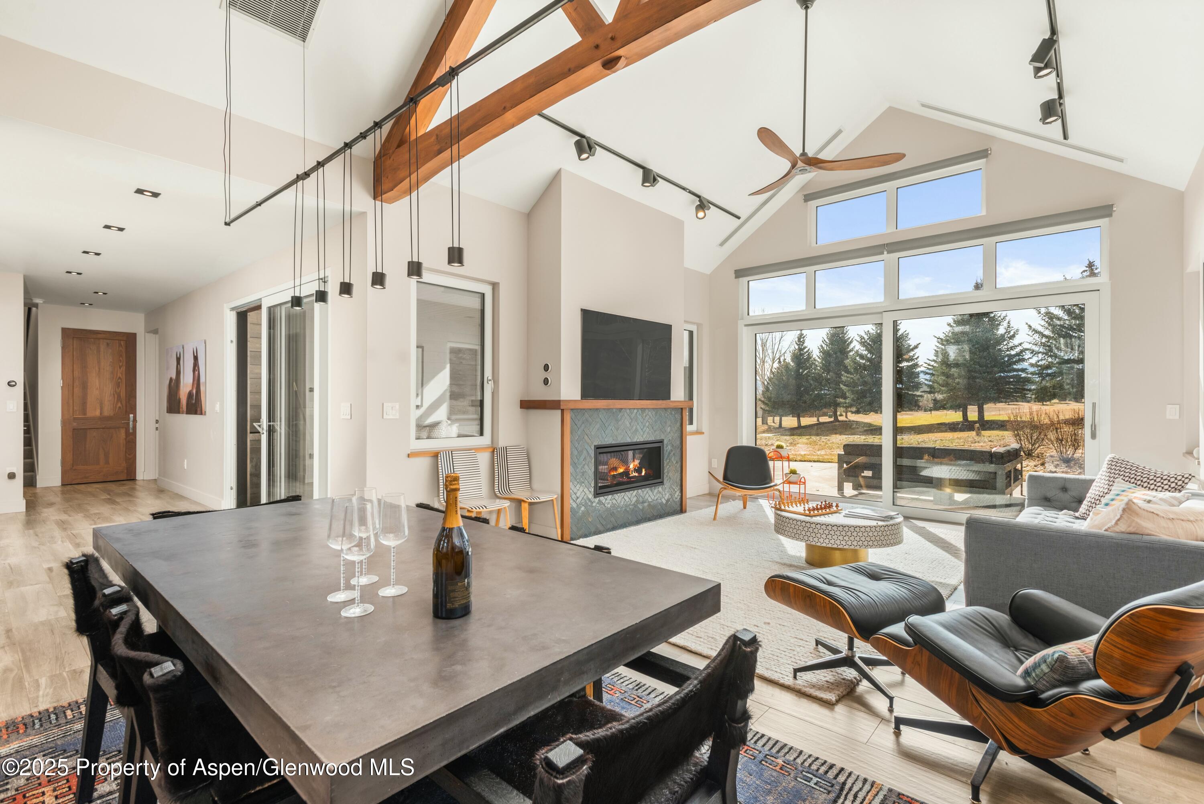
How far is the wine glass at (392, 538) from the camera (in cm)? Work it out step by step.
Edges: (393, 493), (392, 596)
True size ≈ 26.8 cm
Size in pixels = √((393 − 392)² + (596 − 493)²) = 103 px
Focal length ≈ 570 px
Depth = focal length × true size ÷ size in pixels = 570 × 26.8 ÷ 103 = 148.3 cm
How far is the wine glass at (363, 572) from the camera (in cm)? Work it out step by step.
Edges: (365, 486), (365, 585)
True size ≈ 26.6 cm
Size in pixels = 585 − 486 = 99 px
Depth = focal length × true size ÷ size in pixels = 570 × 26.6 ÷ 99 = 153.2 cm
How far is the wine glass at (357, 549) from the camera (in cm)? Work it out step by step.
Edges: (362, 496), (356, 617)
True size ≈ 27.8 cm
Size in pixels = √((362 − 356)² + (617 − 496)²) = 121 px
Depth = focal length × true size ÷ size in pixels = 570 × 27.8 ÷ 121 = 131.0 cm
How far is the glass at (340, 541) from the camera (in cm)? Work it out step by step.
Edges: (342, 495), (342, 601)
True size ≈ 27.0 cm
Size in pixels = 601 − 495 = 106 px
Depth = focal length × true size ÷ size in pixels = 570 × 27.0 ÷ 106 = 145.2 cm
